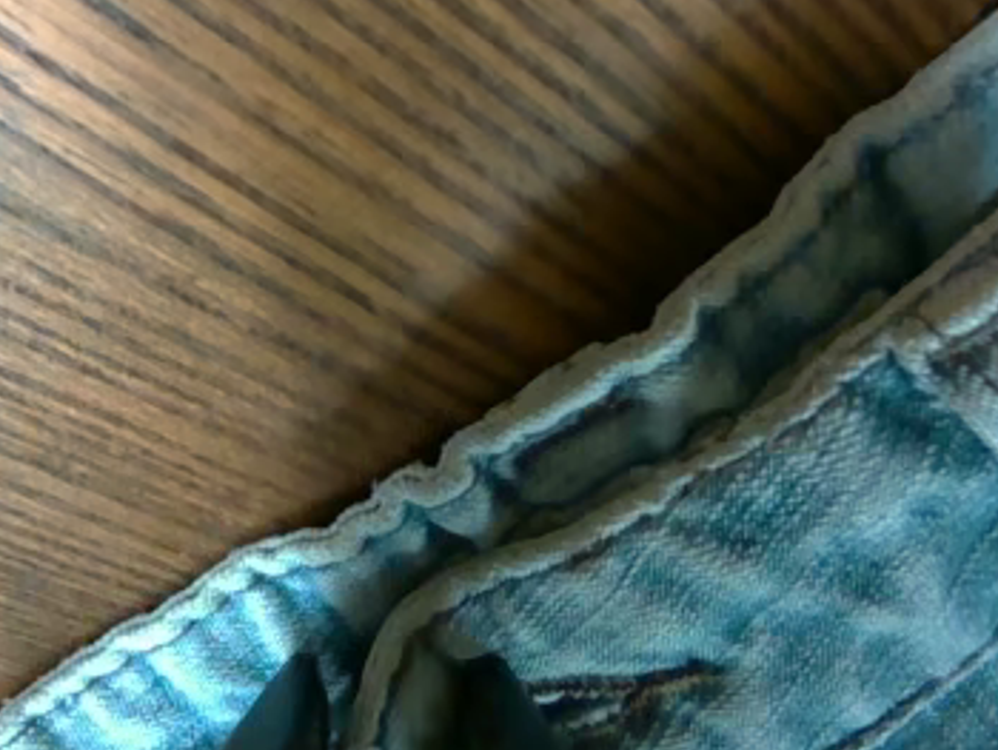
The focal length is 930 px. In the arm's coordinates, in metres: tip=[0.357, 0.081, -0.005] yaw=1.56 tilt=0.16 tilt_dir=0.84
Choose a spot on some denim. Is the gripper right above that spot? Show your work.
Denim: pixel (868, 577)
Where the gripper would land: (396, 703)
Gap right in the picture ~ 0.052 m
Gap up in the picture ~ 0.008 m
Picture right, in the arm's axes = (cos(yaw), sin(yaw)) = (cos(1.56), sin(1.56)) = (0.011, 1.000)
Picture up, in the arm's axes = (-sin(yaw), cos(yaw)) = (-1.000, 0.011)
Move = gap right * picture right + gap up * picture up = 0.052 * (0.011, 1.000) + 0.008 * (-1.000, 0.011) = (-0.007, 0.052) m
Target = tip + move = (0.357, 0.081) + (-0.007, 0.052) = (0.350, 0.133) m
Distance to move = sqrt((-0.007)**2 + 0.052**2) = 0.052 m
Lined up (within 0.02 m)? 0.052 >= 0.02, so no
